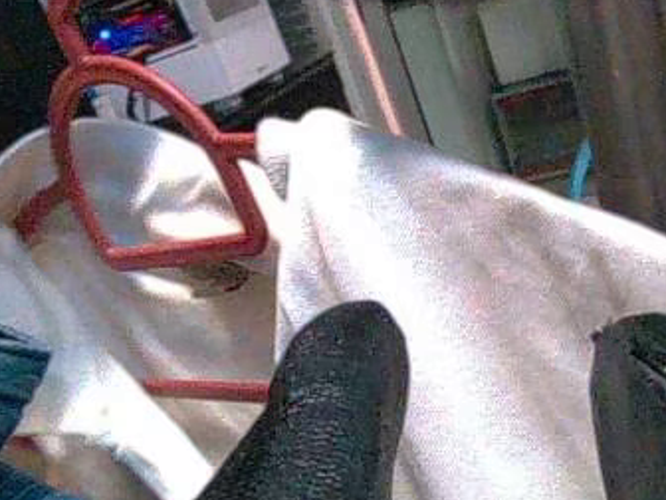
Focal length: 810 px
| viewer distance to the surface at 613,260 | 194 millimetres |
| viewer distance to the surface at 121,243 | 312 millimetres |
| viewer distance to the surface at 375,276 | 219 millimetres |
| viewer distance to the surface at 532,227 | 206 millimetres |
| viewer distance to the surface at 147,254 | 302 millimetres |
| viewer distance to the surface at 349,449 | 68 millimetres |
